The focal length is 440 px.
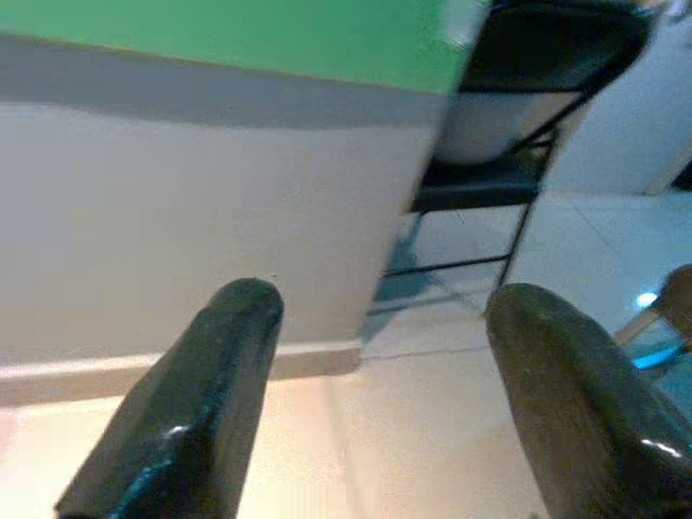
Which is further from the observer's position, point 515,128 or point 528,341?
point 515,128

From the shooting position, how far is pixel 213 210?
0.559m

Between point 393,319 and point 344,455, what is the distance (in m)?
0.333

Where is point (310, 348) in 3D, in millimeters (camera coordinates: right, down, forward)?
(-75, 173, 852)

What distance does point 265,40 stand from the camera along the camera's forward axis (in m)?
0.411

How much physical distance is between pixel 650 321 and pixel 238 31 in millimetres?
871

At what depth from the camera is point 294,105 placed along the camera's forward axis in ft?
1.572

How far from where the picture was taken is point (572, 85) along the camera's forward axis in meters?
0.790

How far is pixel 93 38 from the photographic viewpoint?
37.8 centimetres

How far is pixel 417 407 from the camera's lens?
2.960ft

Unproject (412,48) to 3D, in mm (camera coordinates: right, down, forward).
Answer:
(65, -218, 454)

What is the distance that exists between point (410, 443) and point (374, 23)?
28.77 inches

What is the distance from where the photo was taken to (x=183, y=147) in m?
0.485

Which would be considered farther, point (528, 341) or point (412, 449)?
point (412, 449)

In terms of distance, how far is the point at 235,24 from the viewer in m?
0.394

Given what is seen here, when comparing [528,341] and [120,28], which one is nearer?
[528,341]

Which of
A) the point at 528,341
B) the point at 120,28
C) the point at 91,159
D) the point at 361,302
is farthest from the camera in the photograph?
the point at 361,302

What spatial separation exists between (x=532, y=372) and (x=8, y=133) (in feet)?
1.740

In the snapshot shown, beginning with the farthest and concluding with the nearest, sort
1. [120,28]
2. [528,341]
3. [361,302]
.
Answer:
[361,302]
[120,28]
[528,341]

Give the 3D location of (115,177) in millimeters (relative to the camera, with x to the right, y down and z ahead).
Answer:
(-264, -91, 494)

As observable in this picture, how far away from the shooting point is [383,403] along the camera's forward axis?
35.11 inches

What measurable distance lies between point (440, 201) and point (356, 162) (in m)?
0.300

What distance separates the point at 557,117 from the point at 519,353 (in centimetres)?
93.9
